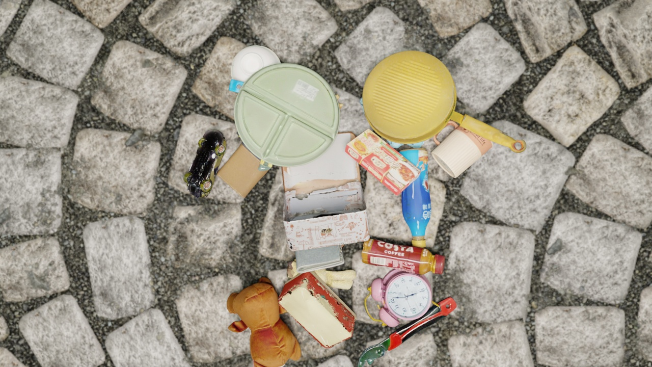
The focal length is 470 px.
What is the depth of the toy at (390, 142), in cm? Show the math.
Endpoints: (359, 102), (422, 146)
Real size ≈ 17.2 cm
Size in pixels = sqrt((422 - 359)^2 + (146 - 102)^2) = 77 px
Depth = focal length * real size / size in pixels = 470 * 17.2 / 77 = 105.0 cm
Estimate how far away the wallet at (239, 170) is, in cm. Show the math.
Endpoints: (255, 156), (229, 186)
Real size ≈ 9.0 cm
Size in pixels = sqrt((255 - 229)^2 + (186 - 156)^2) = 40 px
Depth = focal length * real size / size in pixels = 470 * 9.0 / 40 = 105.8 cm
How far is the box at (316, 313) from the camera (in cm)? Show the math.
Endpoints: (291, 278), (348, 339)
Real size ≈ 18.0 cm
Size in pixels = sqrt((348 - 291)^2 + (339 - 278)^2) = 83 px
Depth = focal length * real size / size in pixels = 470 * 18.0 / 83 = 101.9 cm
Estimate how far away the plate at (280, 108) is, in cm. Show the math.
Endpoints: (234, 114), (338, 114)
Real size ≈ 22.3 cm
Size in pixels = 338 - 234 = 104 px
Depth = focal length * real size / size in pixels = 470 * 22.3 / 104 = 100.8 cm
